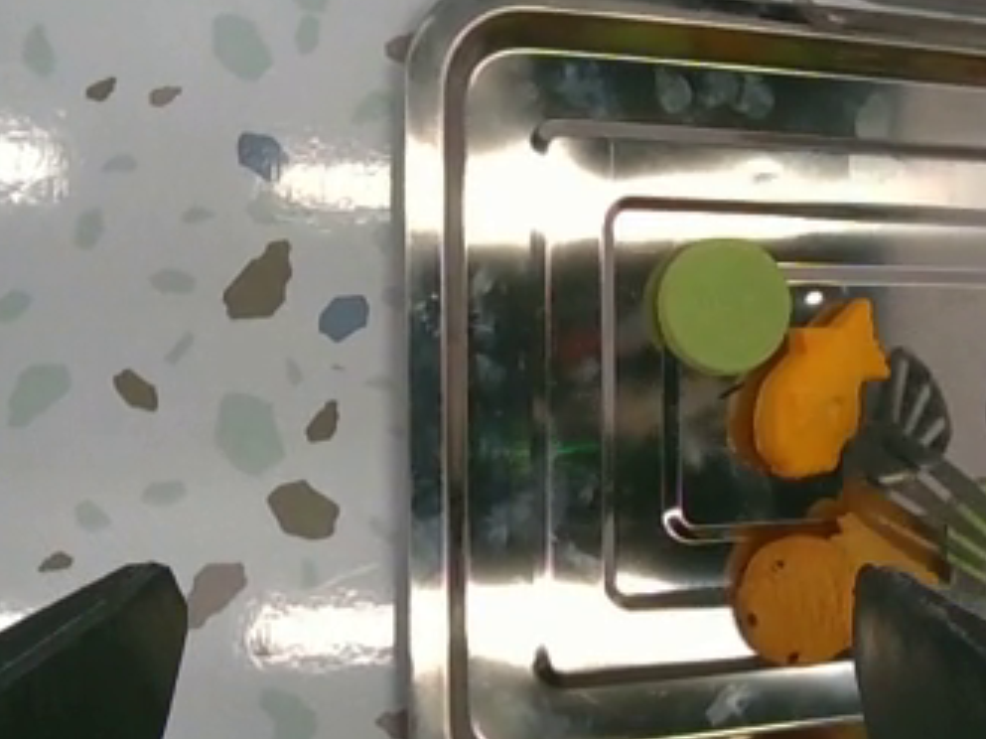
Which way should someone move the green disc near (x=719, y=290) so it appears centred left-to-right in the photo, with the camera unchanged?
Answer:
left
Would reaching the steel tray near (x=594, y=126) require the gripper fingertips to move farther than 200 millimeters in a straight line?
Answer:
yes
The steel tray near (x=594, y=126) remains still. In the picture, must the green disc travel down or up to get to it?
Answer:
up
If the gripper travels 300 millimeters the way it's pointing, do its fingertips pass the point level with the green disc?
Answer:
yes
